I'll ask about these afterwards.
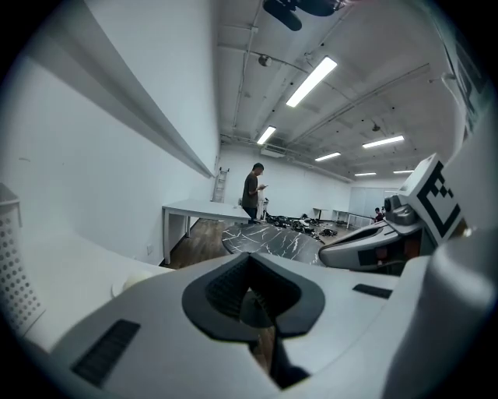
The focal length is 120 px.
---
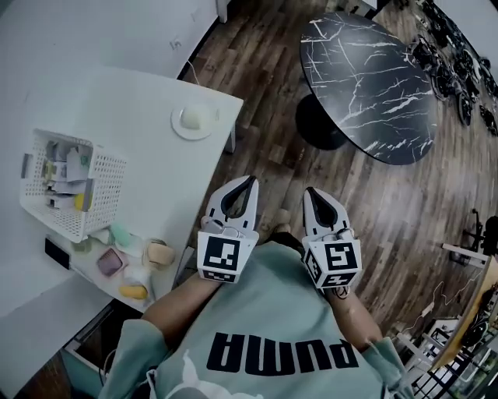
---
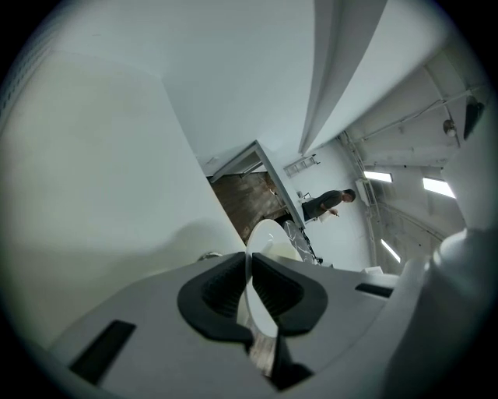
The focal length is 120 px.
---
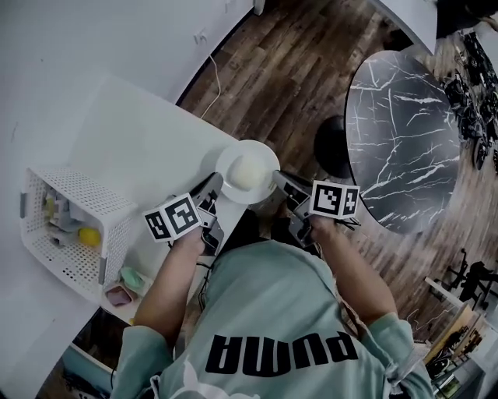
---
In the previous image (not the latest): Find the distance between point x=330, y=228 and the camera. Seen from the camera, point x=330, y=228 lies at a depth of 4.20 m.
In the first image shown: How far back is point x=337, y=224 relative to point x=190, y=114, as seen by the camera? The range offset of point x=337, y=224 beyond point x=190, y=114 is 4.10 m.
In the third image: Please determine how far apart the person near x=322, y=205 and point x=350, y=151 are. Point x=350, y=151 lies at a distance from the person near x=322, y=205 of about 3.56 m.
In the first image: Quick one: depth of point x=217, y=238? The distance from the camera to point x=217, y=238 is 2.28 m.
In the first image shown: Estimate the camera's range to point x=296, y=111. The camera is separated from point x=296, y=111 by 2.69 m.
